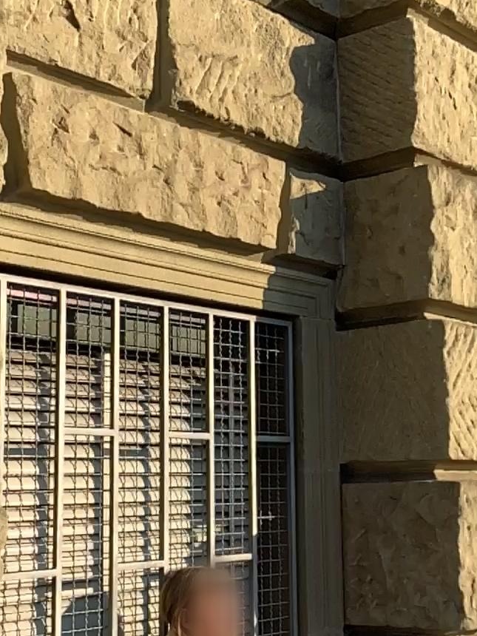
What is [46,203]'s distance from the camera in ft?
9.73

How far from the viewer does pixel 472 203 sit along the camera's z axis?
12.7 feet

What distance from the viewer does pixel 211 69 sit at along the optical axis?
3.51 meters

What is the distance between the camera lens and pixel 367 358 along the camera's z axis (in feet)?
12.6

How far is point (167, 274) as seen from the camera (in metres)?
3.37

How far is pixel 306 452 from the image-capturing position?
3.80m

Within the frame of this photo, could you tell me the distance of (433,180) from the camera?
3730 mm

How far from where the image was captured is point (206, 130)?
3469 millimetres

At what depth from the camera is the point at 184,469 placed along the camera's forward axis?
11.7 feet
